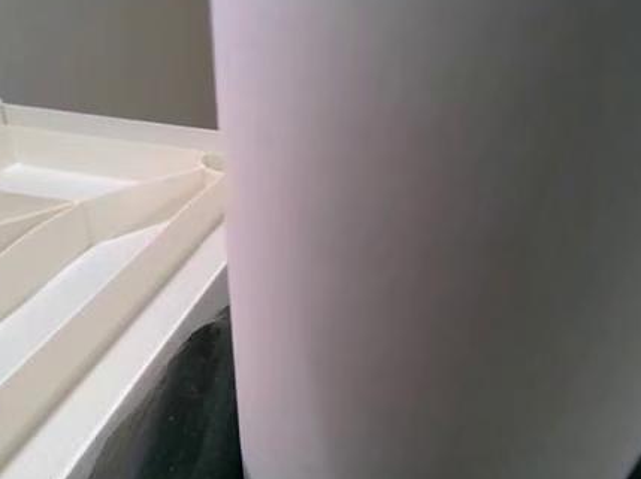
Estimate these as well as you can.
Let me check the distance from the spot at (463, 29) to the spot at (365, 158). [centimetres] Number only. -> 1.2
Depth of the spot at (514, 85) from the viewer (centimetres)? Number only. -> 4.3
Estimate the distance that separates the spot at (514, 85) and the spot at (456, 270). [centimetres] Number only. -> 1.5
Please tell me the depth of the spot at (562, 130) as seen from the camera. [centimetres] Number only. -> 4.3
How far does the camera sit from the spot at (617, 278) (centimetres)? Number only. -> 4.9
